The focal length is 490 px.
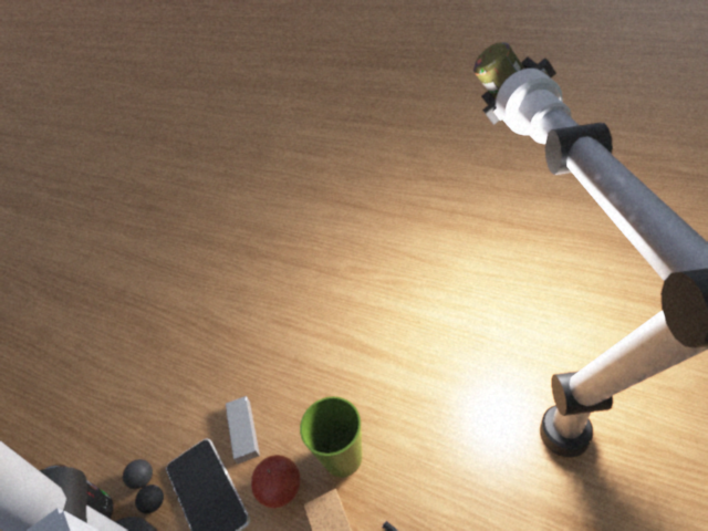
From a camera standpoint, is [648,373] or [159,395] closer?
[648,373]

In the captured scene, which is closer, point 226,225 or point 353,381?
point 353,381

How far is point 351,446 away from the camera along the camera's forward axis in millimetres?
643

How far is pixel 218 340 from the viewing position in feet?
3.073

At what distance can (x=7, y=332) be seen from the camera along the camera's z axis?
103.1cm

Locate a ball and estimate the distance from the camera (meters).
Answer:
[137, 474], 0.735 meters

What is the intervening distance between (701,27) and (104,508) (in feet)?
6.464

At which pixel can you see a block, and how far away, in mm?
[241,430], 777 mm

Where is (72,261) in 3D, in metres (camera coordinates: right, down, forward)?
(-0.670, -0.009, 1.161)

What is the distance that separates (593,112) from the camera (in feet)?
4.187

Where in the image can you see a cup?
[333, 434]

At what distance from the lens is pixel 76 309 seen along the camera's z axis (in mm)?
1049

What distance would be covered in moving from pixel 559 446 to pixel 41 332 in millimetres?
1003

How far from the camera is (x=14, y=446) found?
0.841 m

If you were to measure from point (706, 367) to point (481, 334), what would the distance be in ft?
1.121

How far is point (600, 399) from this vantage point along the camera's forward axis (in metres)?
0.565

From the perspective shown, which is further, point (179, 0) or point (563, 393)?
point (179, 0)

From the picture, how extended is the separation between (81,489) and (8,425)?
0.432 metres

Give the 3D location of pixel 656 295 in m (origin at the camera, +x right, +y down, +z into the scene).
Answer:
(0.536, 0.054, 0.865)

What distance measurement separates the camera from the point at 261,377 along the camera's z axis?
2.839 feet

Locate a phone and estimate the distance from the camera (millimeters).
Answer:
[206, 490], 734 millimeters
